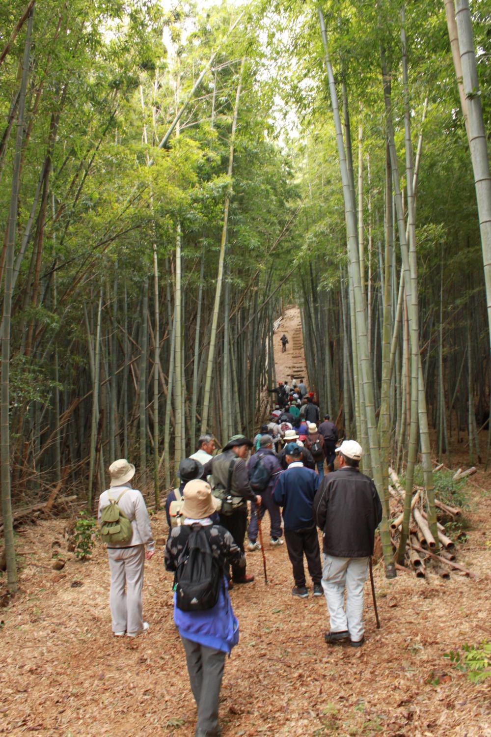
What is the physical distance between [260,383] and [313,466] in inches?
293

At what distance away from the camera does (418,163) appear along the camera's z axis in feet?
15.4

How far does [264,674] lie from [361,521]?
0.87 meters

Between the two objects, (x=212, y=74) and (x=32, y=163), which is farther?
(x=212, y=74)

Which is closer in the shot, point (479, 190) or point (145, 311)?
point (479, 190)

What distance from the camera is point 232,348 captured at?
9766 millimetres

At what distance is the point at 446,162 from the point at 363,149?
1200mm

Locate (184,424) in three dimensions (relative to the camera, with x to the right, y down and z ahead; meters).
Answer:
(-0.81, 0.74, 7.14)

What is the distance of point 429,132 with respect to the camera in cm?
478

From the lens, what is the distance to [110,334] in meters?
7.37

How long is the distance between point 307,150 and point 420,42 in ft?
21.7

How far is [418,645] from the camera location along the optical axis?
272cm

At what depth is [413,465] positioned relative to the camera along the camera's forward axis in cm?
382

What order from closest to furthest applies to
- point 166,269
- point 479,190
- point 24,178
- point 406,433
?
point 479,190
point 24,178
point 406,433
point 166,269

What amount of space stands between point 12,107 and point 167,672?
3990 millimetres

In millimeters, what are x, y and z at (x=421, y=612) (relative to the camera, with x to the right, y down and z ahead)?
(1051, 1459, 3240)

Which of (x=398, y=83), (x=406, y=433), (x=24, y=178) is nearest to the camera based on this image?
(x=398, y=83)

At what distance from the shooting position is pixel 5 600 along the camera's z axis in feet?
12.3

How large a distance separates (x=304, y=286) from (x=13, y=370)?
27.5 ft

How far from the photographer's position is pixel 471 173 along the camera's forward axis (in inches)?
243

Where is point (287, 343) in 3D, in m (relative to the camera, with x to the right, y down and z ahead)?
(1.74, -1.04, 22.19)

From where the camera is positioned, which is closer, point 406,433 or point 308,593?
point 308,593

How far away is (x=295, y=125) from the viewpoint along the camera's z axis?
539cm
